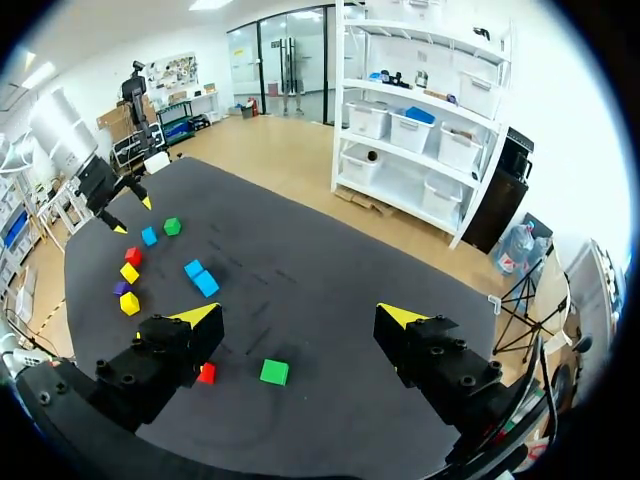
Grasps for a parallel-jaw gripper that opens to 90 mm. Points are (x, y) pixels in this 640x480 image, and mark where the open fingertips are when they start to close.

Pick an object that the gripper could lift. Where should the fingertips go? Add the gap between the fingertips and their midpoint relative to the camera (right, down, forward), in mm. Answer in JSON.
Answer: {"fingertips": [[164, 231], [184, 227]], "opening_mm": 58, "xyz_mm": [-325, -8, 447]}

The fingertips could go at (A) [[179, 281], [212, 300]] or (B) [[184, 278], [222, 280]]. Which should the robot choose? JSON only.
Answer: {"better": "B", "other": "slips"}

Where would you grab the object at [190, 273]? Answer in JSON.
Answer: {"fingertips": [[192, 289], [213, 272]]}

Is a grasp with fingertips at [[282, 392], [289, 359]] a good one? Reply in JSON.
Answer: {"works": true}

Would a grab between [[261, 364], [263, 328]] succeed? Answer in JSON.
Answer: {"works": false, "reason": "finger_hits_object"}

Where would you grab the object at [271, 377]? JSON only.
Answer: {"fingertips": [[258, 370], [295, 376]]}

